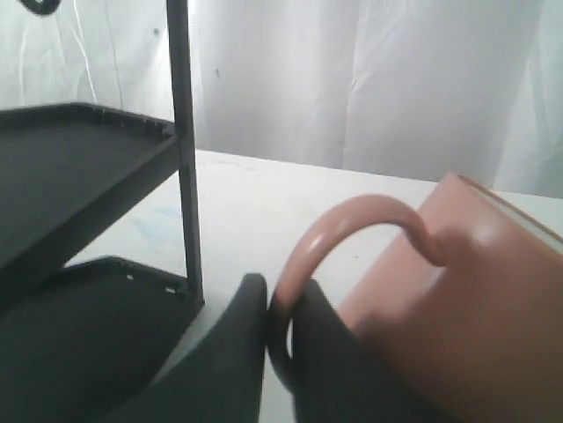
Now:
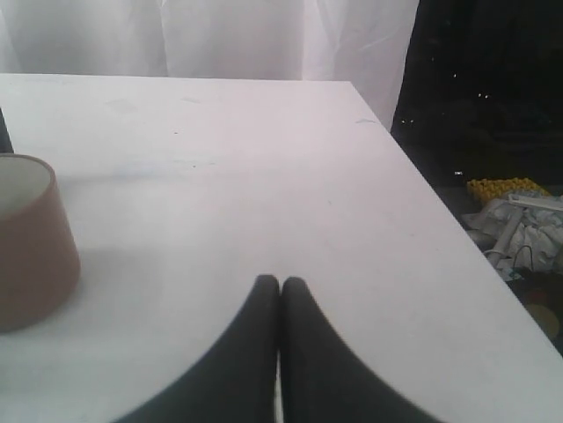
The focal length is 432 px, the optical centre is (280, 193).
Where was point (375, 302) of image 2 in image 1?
out of view
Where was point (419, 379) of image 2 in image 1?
out of view
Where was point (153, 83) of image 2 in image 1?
[332, 177]
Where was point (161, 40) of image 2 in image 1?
[344, 125]
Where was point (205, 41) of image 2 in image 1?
[390, 131]
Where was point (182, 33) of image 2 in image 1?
[367, 122]
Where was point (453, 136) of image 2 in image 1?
out of view
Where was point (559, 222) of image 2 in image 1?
out of view
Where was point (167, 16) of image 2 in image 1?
[355, 103]
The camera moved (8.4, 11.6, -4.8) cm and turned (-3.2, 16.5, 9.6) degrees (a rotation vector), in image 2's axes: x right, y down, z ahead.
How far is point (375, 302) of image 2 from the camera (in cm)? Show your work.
Same point in image 1: out of view, so can't triangulate
Estimated depth ≈ 33.4 cm
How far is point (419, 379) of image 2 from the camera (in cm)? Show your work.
Same point in image 1: out of view, so can't triangulate
Estimated depth ≈ 28.2 cm
